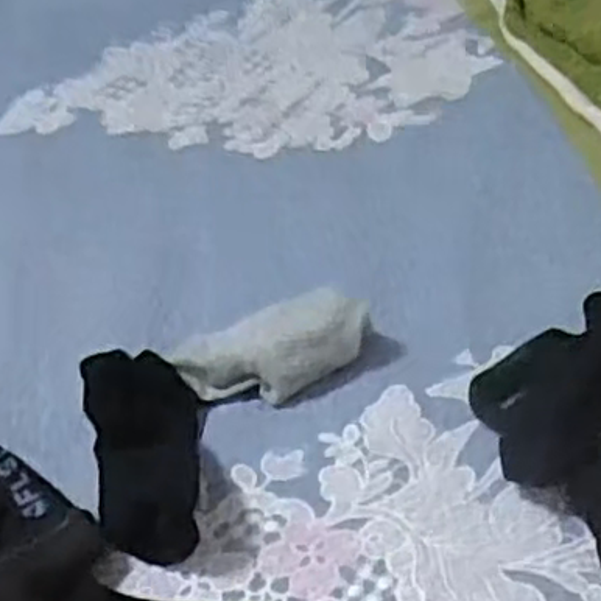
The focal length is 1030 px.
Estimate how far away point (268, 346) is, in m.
0.59
